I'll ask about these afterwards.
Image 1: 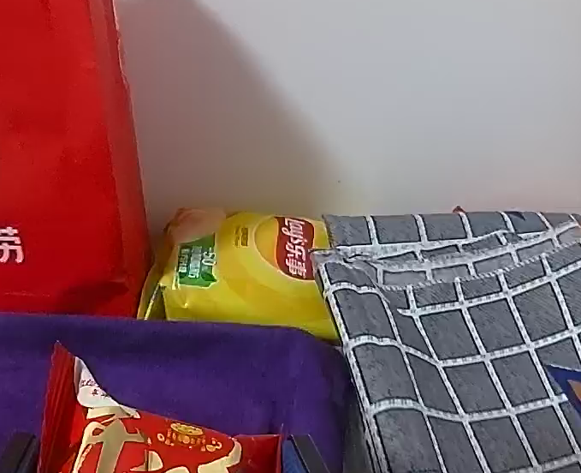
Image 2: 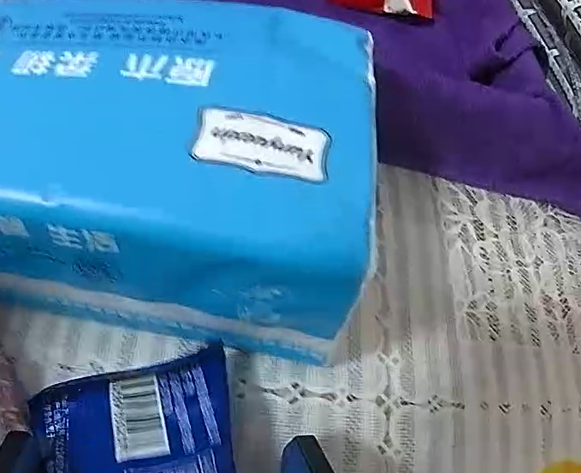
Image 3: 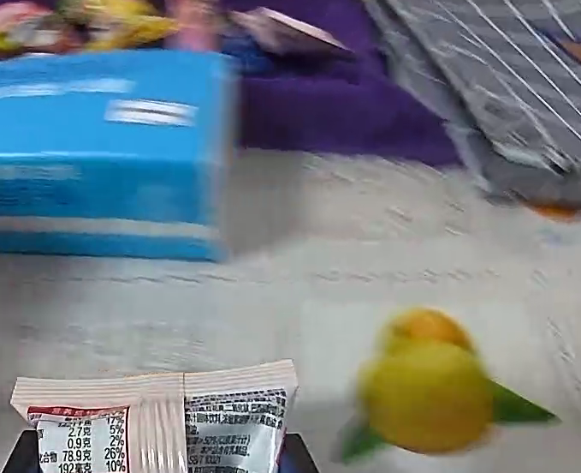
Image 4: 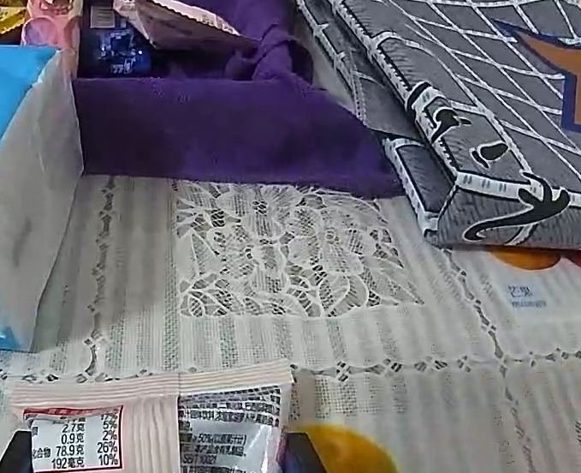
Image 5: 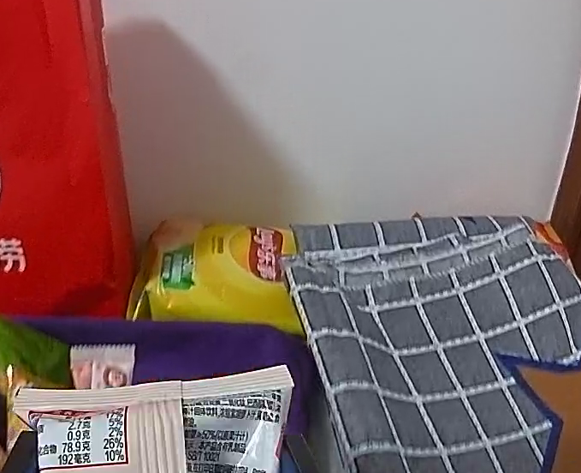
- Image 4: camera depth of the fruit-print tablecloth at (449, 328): 163 mm
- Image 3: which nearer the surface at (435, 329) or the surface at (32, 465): The surface at (32, 465)
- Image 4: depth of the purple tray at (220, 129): 185 mm
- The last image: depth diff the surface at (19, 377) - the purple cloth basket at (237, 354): -59 mm
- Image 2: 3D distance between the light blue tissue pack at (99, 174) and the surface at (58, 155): 11 mm
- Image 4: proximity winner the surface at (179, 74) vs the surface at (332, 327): The surface at (332, 327)
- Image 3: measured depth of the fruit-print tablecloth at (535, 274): 225 mm
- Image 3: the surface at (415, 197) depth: 254 mm
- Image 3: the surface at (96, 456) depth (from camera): 93 mm
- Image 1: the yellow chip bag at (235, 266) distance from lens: 362 mm
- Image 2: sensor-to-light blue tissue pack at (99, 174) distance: 98 mm
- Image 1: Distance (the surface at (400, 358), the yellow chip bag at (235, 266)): 132 mm
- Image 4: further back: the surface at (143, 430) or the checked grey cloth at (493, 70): The checked grey cloth at (493, 70)
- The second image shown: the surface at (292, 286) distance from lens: 102 mm
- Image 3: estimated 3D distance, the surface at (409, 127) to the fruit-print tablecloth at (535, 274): 98 mm
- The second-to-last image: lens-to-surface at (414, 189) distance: 201 mm
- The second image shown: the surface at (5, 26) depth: 124 mm
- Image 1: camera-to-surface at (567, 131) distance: 450 mm
